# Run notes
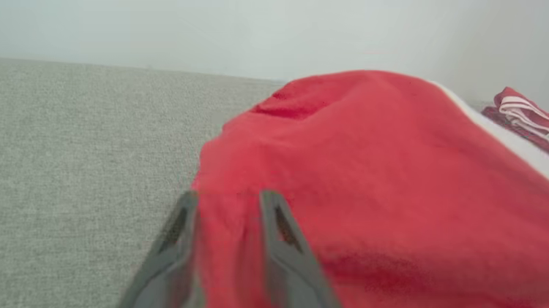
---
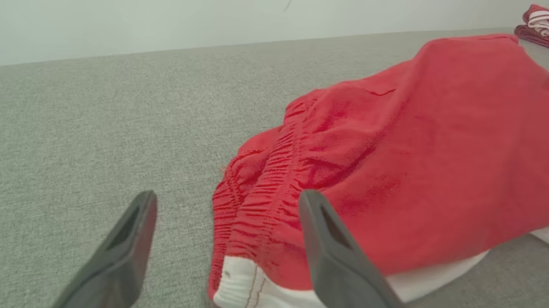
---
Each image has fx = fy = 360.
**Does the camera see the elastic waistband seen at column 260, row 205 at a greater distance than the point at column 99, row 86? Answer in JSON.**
{"answer": false}

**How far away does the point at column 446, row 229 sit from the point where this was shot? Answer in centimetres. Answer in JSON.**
{"answer_cm": 16.5}

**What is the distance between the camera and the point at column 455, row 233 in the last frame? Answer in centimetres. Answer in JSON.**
{"answer_cm": 16.5}

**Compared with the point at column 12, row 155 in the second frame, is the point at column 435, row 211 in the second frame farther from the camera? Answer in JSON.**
{"answer": false}

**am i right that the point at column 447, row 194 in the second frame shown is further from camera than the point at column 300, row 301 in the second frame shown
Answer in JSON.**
{"answer": true}

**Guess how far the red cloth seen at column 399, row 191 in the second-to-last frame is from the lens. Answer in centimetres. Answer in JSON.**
{"answer_cm": 12.4}

